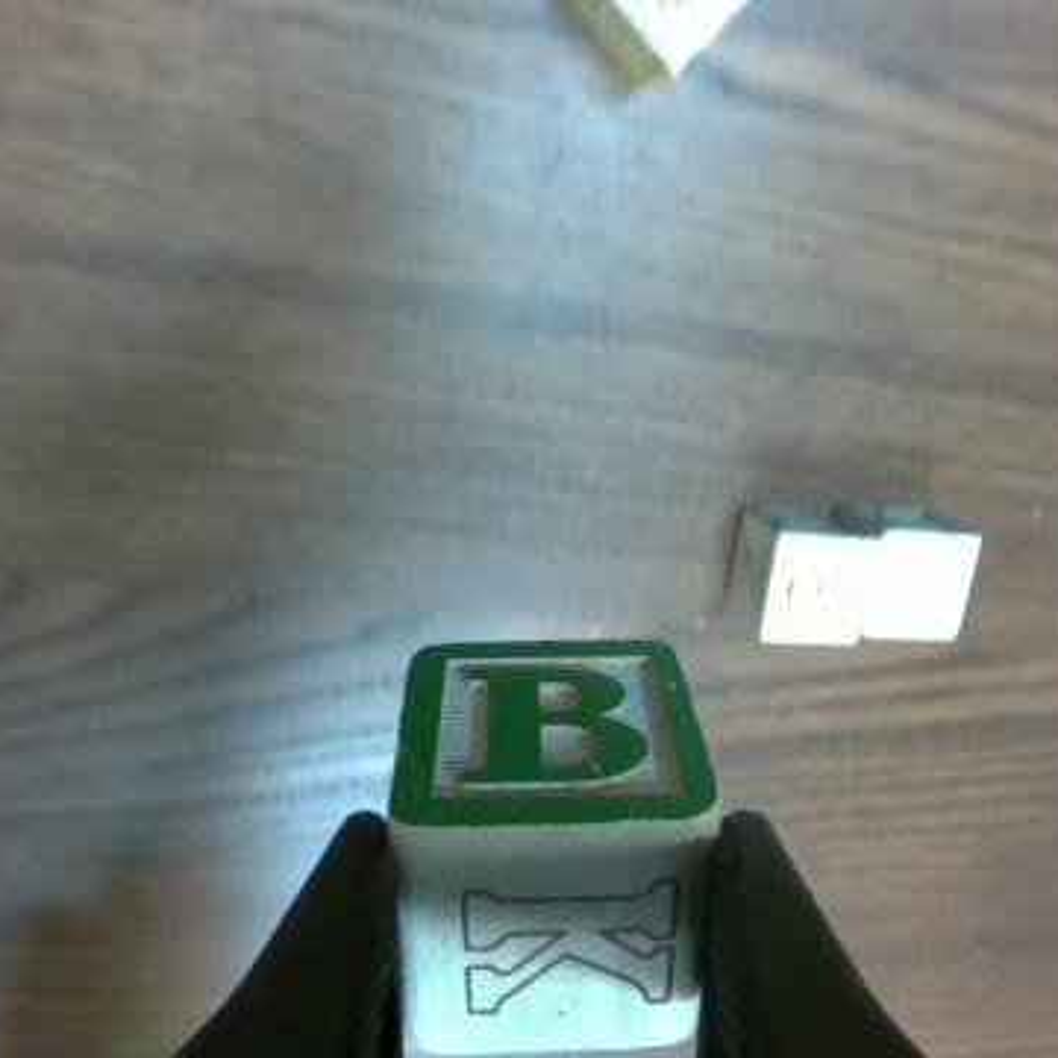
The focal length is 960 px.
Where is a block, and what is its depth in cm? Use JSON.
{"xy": [551, 783], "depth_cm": 8.9}
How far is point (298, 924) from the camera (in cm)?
7.1
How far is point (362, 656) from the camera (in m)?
0.280
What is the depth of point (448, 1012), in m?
0.091
